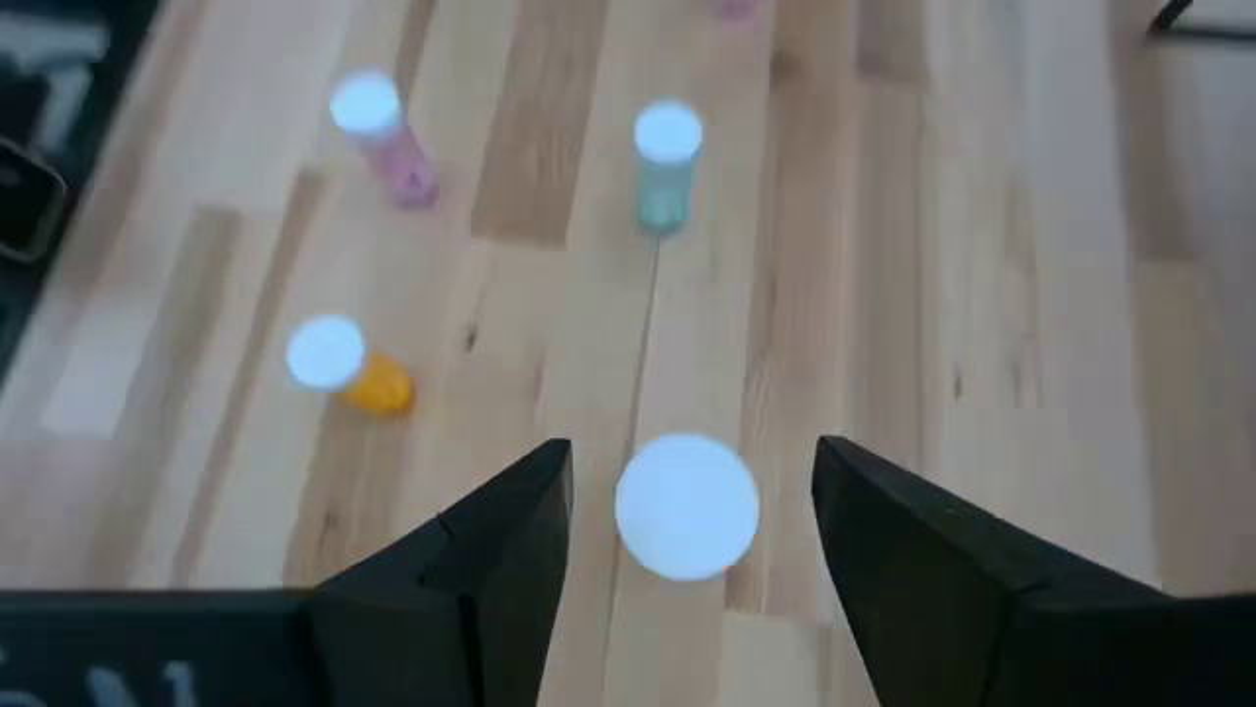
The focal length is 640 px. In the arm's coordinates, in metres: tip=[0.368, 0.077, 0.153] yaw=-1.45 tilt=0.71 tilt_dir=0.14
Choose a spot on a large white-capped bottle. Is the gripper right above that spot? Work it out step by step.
Large white-capped bottle: pixel (685, 505)
Where the gripper would land: (674, 519)
Error right in the picture ≈ 0.004 m
Error up in the picture ≈ 0.005 m
Picture right, in the arm's axes = (cos(yaw), sin(yaw)) = (cos(-1.45), sin(-1.45)) = (0.121, -0.993)
Picture up, in the arm's axes = (-sin(yaw), cos(yaw)) = (0.993, 0.121)
Move = error right × picture right + error up × picture up = 0.004 × (0.121, -0.993) + 0.005 × (0.993, 0.121) = (0.005, -0.003) m
Target = tip + move = (0.368, 0.077) + (0.005, -0.003) = (0.373, 0.074) m
Length of the move = √(0.005² + (-0.003)²) = 0.006 m
Lined up (within 0.02 m)? 0.006 < 0.02, so yes
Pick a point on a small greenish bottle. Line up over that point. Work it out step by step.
Small greenish bottle: pixel (668, 165)
Where the gripper would land: (674, 519)
Error right in the picture ≈ 0.000 m
Error up in the picture ≈ 0.131 m
Picture right, in the arm's axes = (cos(yaw), sin(yaw)) = (cos(-1.45), sin(-1.45)) = (0.121, -0.993)
Picture up, in the arm's axes = (-sin(yaw), cos(yaw)) = (0.993, 0.121)
Move = error right × picture right + error up × picture up = 0.000 × (0.121, -0.993) + 0.131 × (0.993, 0.121) = (0.130, 0.016) m
Target = tip + move = (0.368, 0.077) + (0.130, 0.016) = (0.498, 0.093) m
Length of the move = √(0.130² + 0.016²) = 0.131 m
Already lined up (within 0.02 m)? 0.131 ≥ 0.02, so no
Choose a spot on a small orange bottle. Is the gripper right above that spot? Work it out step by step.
Small orange bottle: pixel (346, 368)
Where the gripper would land: (674, 519)
Error right in the picture ≈ -0.110 m
Error up in the picture ≈ 0.049 m
Picture right, in the arm's axes = (cos(yaw), sin(yaw)) = (cos(-1.45), sin(-1.45)) = (0.121, -0.993)
Picture up, in the arm's axes = (-sin(yaw), cos(yaw)) = (0.993, 0.121)
Move = error right × picture right + error up × picture up = -0.110 × (0.121, -0.993) + 0.049 × (0.993, 0.121) = (0.035, 0.115) m
Target = tip + move = (0.368, 0.077) + (0.035, 0.115) = (0.403, 0.192) m
Length of the move = √(0.035² + 0.115²) = 0.120 m
Lined up (within 0.02 m)? 0.120 ≥ 0.02, so no
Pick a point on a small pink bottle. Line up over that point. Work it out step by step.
Small pink bottle: pixel (383, 134)
Where the gripper would land: (674, 519)
Error right in the picture ≈ -0.111 m
Error up in the picture ≈ 0.143 m
Picture right, in the arm's axes = (cos(yaw), sin(yaw)) = (cos(-1.45), sin(-1.45)) = (0.121, -0.993)
Picture up, in the arm's axes = (-sin(yaw), cos(yaw)) = (0.993, 0.121)
Move = error right × picture right + error up × picture up = -0.111 × (0.121, -0.993) + 0.143 × (0.993, 0.121) = (0.129, 0.128) m
Target = tip + move = (0.368, 0.077) + (0.129, 0.128) = (0.497, 0.205) m
Length of the move = √(0.129² + 0.128²) = 0.182 m
Already lined up (within 0.02 m)? 0.182 ≥ 0.02, so no
